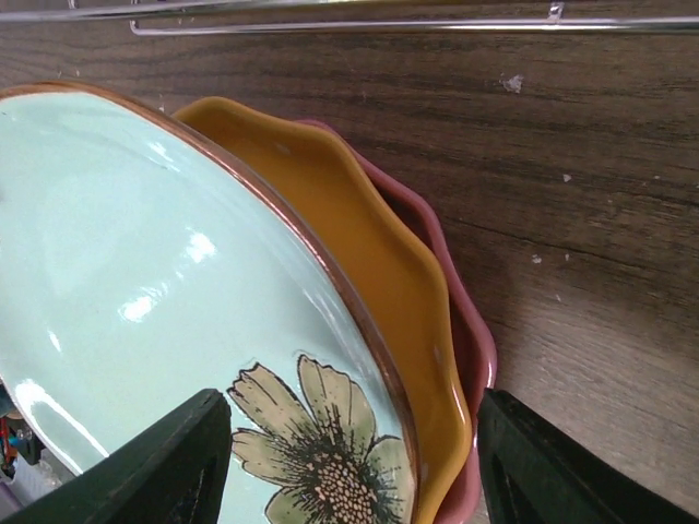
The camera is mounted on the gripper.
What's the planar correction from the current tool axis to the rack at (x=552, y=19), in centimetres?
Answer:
Right: 6.0cm, then up: 8.4cm.
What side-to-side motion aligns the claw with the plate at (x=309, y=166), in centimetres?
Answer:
Left: 1.5cm.
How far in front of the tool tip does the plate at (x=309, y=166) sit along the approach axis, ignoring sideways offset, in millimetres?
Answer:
71mm.
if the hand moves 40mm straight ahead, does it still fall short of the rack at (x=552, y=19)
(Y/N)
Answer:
Y.
